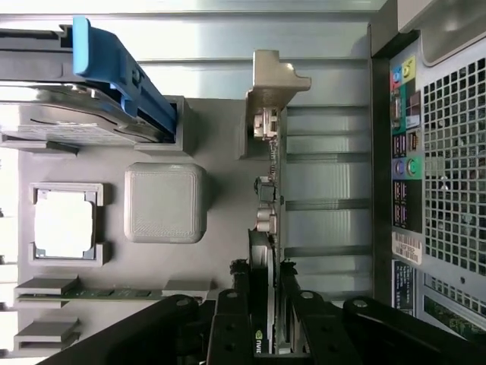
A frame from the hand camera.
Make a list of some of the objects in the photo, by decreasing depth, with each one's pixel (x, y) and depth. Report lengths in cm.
- gray plastic box: [165, 203], 10.5 cm
- hard drive with blue handle: [77, 84], 9.6 cm

